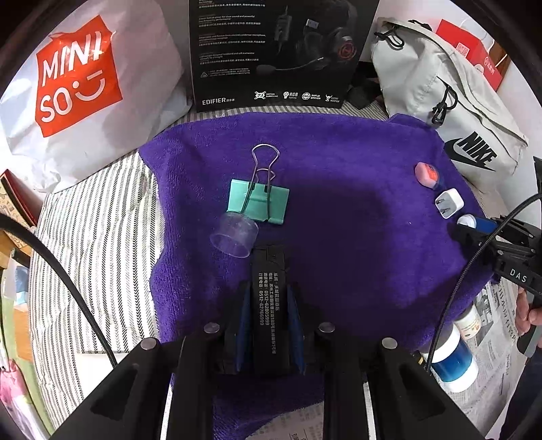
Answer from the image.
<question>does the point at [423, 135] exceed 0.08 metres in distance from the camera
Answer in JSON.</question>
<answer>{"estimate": true}</answer>
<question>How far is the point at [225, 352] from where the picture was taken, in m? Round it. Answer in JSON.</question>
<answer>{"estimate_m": 0.07}</answer>
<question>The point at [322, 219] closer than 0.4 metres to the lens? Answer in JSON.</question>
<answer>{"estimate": true}</answer>
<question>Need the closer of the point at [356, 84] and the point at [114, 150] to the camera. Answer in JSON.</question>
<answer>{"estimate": "point at [114, 150]"}</answer>
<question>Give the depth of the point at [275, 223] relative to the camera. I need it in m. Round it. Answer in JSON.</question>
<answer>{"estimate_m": 0.15}</answer>
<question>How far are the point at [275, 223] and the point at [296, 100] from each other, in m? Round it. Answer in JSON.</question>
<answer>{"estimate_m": 0.19}</answer>
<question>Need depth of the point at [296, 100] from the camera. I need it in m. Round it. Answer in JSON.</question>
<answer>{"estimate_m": 0.23}</answer>
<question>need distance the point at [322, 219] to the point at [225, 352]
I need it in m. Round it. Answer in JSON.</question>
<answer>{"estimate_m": 0.12}</answer>
